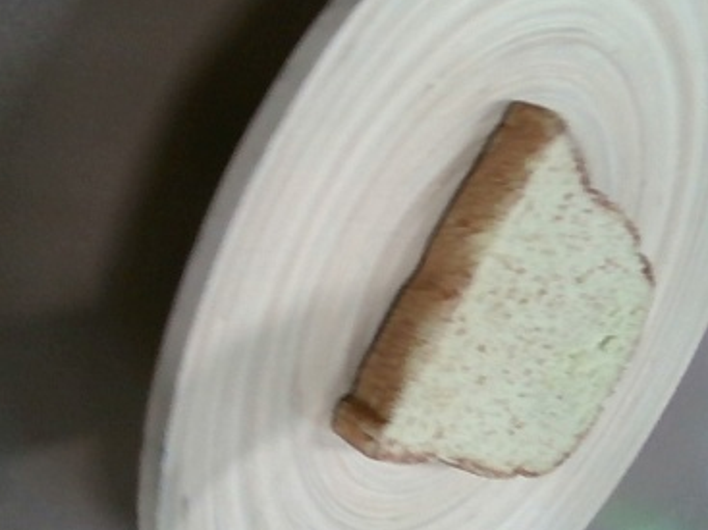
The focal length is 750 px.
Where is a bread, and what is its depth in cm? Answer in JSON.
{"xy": [521, 318], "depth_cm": 25.8}
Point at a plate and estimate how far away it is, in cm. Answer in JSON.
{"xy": [618, 29], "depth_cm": 24.4}
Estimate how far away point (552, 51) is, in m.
0.229
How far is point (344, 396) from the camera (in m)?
0.234
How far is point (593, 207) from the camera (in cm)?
25.9
